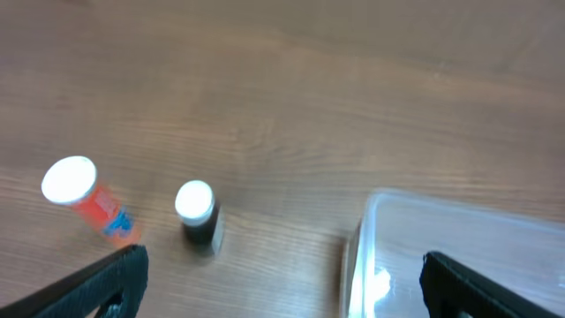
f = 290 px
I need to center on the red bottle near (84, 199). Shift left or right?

left

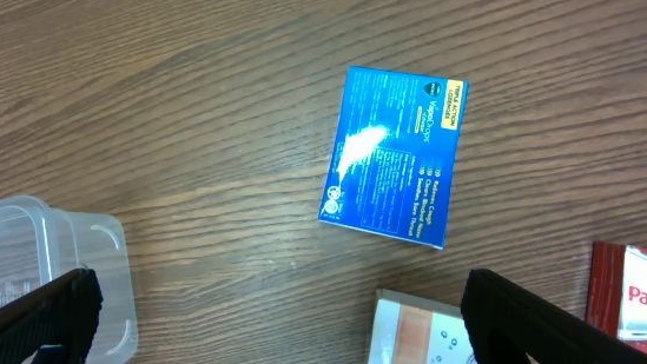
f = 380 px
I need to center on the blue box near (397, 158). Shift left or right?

right

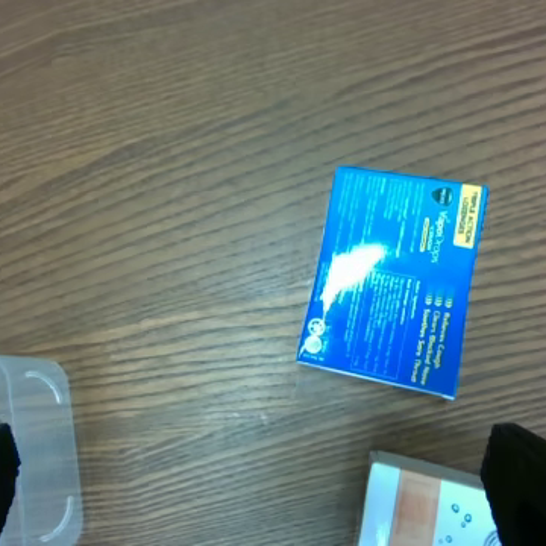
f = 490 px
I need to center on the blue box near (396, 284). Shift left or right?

right

